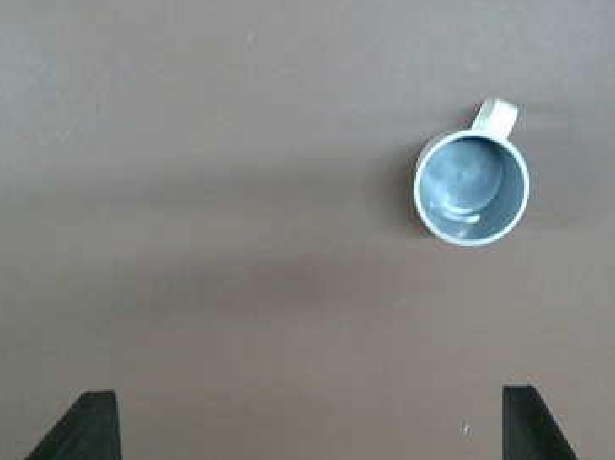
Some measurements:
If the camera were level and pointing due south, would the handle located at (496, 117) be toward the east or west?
West.

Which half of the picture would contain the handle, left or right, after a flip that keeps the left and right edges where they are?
Right.

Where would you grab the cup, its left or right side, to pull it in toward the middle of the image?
Left.

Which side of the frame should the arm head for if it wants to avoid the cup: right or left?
Left.

